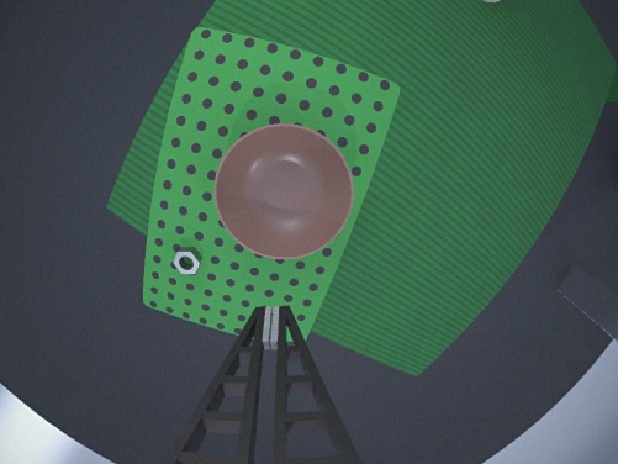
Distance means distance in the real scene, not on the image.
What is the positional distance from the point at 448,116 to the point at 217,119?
33.7 centimetres

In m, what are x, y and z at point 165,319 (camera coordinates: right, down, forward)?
(-0.825, 0.519, 1.522)

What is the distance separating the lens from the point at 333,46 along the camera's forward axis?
342 millimetres

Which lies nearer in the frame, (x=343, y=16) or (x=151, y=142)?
(x=343, y=16)

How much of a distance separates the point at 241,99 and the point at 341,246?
0.259 meters

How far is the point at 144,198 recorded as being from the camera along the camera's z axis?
0.402 m

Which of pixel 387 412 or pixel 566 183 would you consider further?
pixel 387 412

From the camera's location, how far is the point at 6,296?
146.0cm

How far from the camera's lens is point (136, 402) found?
1.847 meters

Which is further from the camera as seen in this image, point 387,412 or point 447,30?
point 387,412

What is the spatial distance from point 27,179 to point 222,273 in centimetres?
174.0

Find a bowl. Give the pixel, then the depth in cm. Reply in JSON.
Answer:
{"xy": [284, 191], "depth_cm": 40.8}

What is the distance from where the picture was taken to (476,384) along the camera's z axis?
1.936 meters

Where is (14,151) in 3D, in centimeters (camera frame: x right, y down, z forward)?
(-179.8, -46.3, 108.8)

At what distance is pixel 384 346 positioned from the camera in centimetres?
53.0

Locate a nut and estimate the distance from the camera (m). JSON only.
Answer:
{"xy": [184, 264], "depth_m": 0.436}

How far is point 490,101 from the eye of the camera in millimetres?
375

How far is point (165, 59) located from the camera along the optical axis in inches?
40.87

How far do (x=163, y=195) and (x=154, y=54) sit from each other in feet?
3.526
